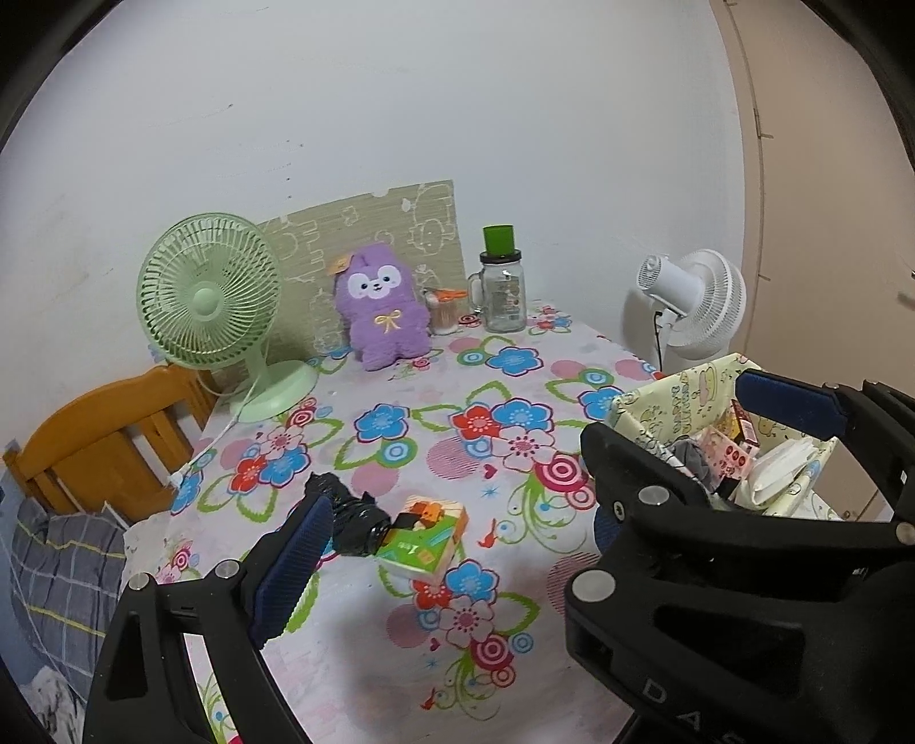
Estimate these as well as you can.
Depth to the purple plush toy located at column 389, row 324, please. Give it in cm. The purple plush toy located at column 389, row 324 sits about 54.2 cm away.
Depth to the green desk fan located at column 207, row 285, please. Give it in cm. The green desk fan located at column 207, row 285 sits about 33.1 cm away.
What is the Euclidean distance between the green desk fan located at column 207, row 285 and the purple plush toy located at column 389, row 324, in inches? Just about 11.3 in.
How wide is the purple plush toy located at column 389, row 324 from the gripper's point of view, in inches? roughly 4.7 in
